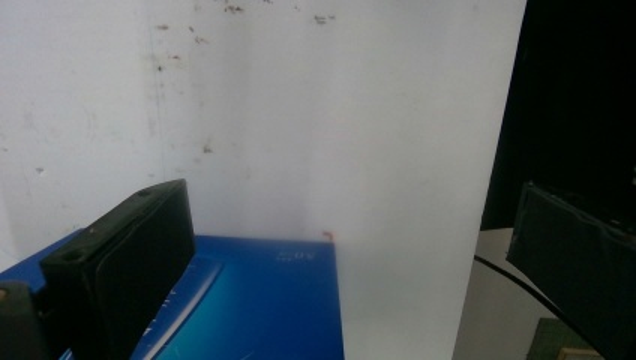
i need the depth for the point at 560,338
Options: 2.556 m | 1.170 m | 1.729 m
1.170 m
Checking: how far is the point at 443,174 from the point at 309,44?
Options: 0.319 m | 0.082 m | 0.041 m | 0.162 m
0.162 m
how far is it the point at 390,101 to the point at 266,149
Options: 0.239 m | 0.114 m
0.114 m
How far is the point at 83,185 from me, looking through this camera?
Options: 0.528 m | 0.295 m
0.295 m
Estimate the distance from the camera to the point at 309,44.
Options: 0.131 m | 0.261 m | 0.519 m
0.261 m
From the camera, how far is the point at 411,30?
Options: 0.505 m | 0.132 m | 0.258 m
0.258 m
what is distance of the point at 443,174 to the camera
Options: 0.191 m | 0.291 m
0.291 m
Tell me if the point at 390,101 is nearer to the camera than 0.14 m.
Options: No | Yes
No
